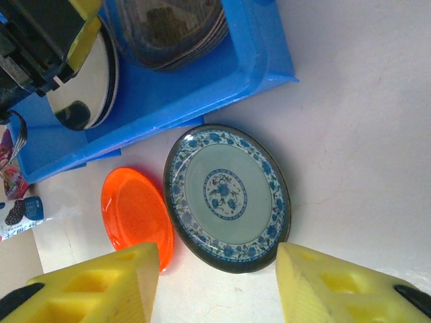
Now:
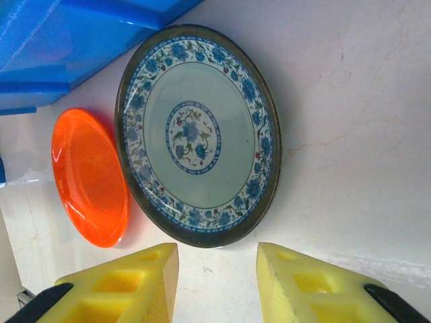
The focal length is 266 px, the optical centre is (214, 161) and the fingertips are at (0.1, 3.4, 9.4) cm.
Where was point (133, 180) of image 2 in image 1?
[177, 223]
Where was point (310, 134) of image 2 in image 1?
[309, 196]
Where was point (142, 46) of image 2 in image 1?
[187, 132]
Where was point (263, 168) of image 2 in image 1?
[278, 218]
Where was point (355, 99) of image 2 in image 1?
[335, 177]
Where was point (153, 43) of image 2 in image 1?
[196, 131]
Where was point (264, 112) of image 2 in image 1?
[278, 183]
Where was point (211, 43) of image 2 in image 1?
[240, 137]
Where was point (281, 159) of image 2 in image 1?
[290, 211]
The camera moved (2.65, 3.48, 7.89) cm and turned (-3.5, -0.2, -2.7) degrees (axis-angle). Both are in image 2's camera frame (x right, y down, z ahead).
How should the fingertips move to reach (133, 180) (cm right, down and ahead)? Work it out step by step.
Same point in image 1: (177, 223)
Lens distortion: small
Corrected for the turn = (177, 223) rotated by (3.5, 0.2, 2.7) degrees = (176, 204)
Shift in x = 176 - 133 = 43 px
Pixels from centre = 176 - 214 = -38 px
Depth = (focal length * move right - pixels from centre * move ahead) / shift = (266 * 2.65 - (-38) * 7.89) / 43 = (704.9 - (-299.82)) / 43 = 1004.72 / 43 = 23.4 cm
Right of the camera = (x - centre x) * depth / focal length = (133 - 214) * 23.4 / 266 = -7.1 cm
Down from the camera = (y - centre y) * depth / focal length = (180 - 161) * 23.4 / 266 = 1.7 cm
From the fingertips = (right, down, depth) - fingertips = (-7.1, 1.7, 23.4) - (0.1, 3.4, 9.4) = (-7.2, -1.7, 14.0) cm
If I closed now, would that point be between the fingertips? no
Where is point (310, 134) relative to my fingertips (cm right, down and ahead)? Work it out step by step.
Same point in image 1: (309, 196)
Lens distortion: small
Corrected for the turn = (309, 196) rotated by (3.5, 0.2, 2.7) degrees = (308, 184)
Shift in y = 184 - 134 = 50 px
Pixels from centre = 184 - 161 = 23 px
Depth = (focal length * move down - pixels from centre * move ahead) / shift = (266 * 3.48 - 23 * 7.89) / 50 = (925.68 - 181.47) / 50 = 744.21 / 50 = 14.9 cm
Right of the camera = (x - centre x) * depth / focal length = (310 - 214) * 14.9 / 266 = 5.4 cm
Down from the camera = (y - centre y) * depth / focal length = (134 - 161) * 14.9 / 266 = -1.5 cm
From the fingertips = (right, down, depth) - fingertips = (5.4, -1.5, 14.9) - (0.1, 3.4, 9.4) = (5.3, -4.9, 5.5) cm
If I closed now, would that point be between the fingertips? no
